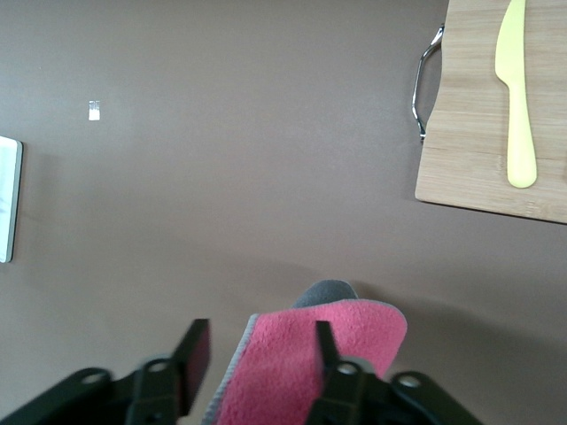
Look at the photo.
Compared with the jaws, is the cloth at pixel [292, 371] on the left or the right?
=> The cloth at pixel [292, 371] is positioned to the gripper's right.
